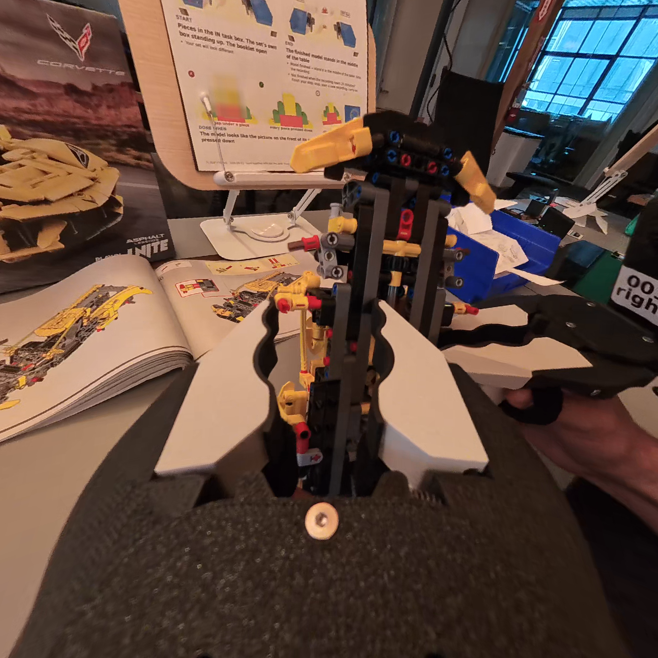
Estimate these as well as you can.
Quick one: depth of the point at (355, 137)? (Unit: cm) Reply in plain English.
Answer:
Seen from the camera, the point at (355, 137) lies at a depth of 11.8 cm.
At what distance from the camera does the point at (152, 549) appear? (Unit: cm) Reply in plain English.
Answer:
Looking through the camera, the point at (152, 549) is about 4.6 cm away.
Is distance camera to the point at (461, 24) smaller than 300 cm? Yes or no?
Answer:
No
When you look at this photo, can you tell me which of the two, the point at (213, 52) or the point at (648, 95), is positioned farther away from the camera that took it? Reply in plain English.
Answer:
Of the point at (213, 52) and the point at (648, 95), the more remote from the camera is the point at (648, 95).
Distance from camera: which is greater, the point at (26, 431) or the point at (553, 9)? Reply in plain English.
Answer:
Of the point at (26, 431) and the point at (553, 9), the camera is farther from the point at (553, 9).
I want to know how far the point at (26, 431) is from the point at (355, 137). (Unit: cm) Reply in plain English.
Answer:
Between the point at (26, 431) and the point at (355, 137), the distance is 32.3 cm.
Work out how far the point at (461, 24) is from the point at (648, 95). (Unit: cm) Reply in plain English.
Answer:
The point at (461, 24) and the point at (648, 95) sit about 337.2 cm from each other.
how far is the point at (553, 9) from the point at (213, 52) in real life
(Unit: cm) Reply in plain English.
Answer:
Taking depth into account, the point at (213, 52) and the point at (553, 9) are 462.2 cm apart.
